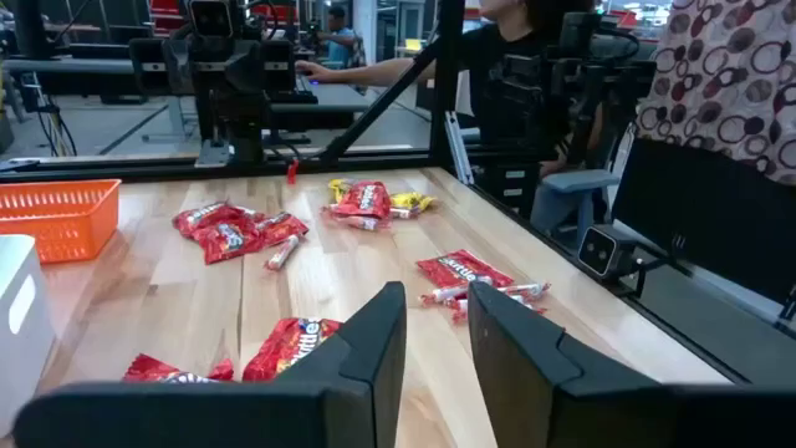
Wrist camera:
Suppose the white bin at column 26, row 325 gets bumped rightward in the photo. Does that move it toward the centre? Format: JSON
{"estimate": "yes"}
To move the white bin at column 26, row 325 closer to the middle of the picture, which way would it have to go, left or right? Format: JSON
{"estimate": "right"}
